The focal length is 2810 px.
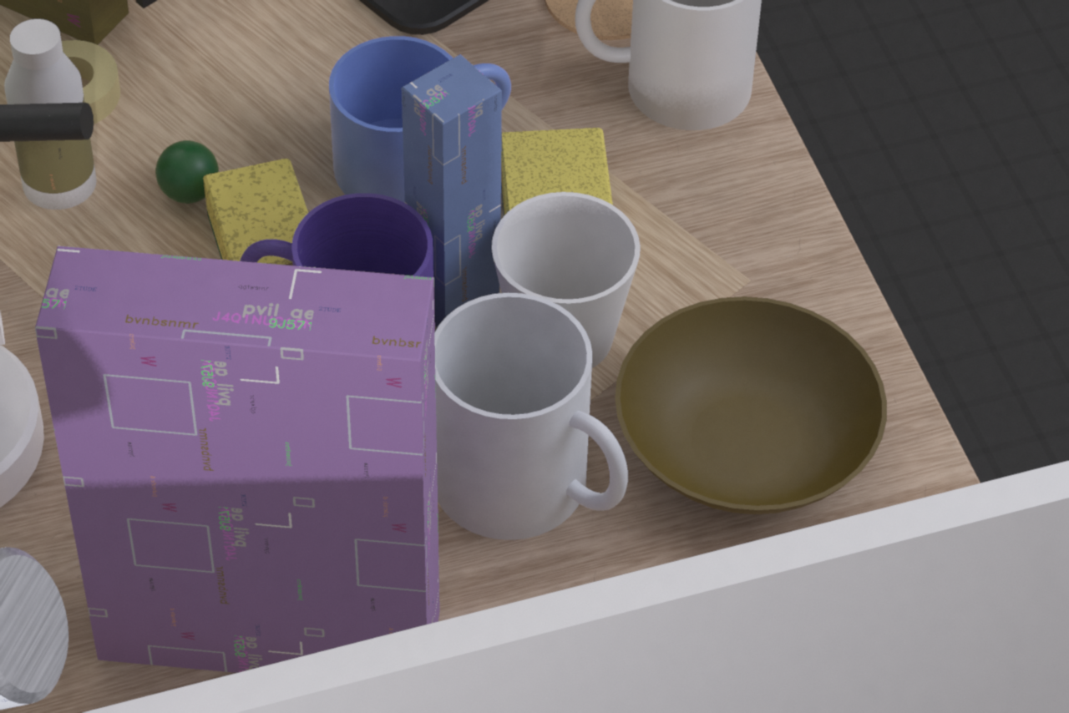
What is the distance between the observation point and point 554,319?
5.217 feet

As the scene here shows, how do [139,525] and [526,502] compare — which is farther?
[526,502]

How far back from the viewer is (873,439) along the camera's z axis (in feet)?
5.325

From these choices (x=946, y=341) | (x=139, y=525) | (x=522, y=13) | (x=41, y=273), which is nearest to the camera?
(x=139, y=525)

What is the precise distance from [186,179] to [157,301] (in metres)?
0.412

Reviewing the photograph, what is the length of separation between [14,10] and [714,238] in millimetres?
502

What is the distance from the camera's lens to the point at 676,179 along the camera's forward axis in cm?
180.2

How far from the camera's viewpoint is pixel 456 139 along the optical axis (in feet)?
5.214

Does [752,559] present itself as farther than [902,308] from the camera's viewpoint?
No

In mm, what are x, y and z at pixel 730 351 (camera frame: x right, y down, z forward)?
(118, -3, 1692)

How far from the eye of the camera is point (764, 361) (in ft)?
5.549

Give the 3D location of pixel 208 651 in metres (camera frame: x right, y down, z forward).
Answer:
(-0.179, 0.162, 1.545)

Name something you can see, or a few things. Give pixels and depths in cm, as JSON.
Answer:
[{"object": "bowl", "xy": [751, 404], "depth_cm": 168.1}]

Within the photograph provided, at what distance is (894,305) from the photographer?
284.2 centimetres

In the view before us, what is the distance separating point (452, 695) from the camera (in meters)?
1.291

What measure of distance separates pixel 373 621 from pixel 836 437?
1.046 feet

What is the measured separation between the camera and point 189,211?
1.777 metres

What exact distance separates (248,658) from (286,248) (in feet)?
0.817
